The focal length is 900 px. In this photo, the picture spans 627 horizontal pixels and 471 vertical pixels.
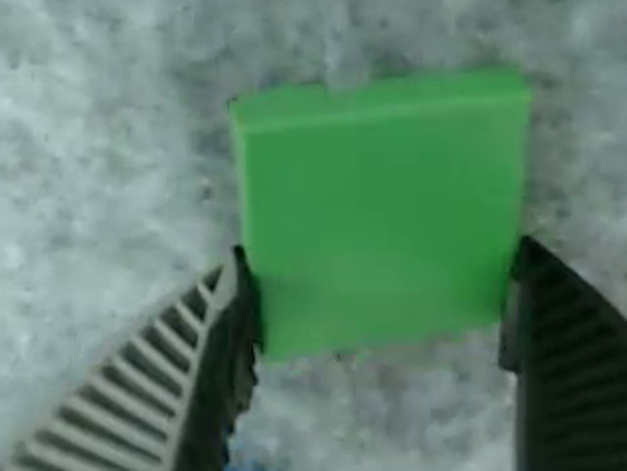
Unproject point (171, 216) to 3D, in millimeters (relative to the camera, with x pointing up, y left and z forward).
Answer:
(3, 19, 124)

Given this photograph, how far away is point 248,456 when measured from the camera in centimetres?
14.3

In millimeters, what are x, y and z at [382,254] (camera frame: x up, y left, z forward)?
(-2, -9, 115)

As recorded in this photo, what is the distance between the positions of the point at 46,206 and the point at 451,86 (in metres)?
0.057

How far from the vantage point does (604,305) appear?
10.8 cm

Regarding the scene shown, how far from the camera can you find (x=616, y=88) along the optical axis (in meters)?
0.114

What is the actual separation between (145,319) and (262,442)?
0.042 meters

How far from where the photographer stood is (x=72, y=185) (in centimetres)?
12.2

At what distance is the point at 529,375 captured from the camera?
99mm

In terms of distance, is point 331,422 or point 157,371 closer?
point 157,371

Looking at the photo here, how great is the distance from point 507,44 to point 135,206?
5.4cm

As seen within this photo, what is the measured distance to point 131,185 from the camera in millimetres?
122

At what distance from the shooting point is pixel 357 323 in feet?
0.401

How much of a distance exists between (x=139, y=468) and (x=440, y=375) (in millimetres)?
55

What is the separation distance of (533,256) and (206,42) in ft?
0.163

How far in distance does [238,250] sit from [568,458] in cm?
5.2

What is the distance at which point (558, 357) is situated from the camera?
0.101m

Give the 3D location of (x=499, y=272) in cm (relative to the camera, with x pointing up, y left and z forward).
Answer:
(-0.5, -2.4, 11.9)

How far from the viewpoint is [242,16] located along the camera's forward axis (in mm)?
109
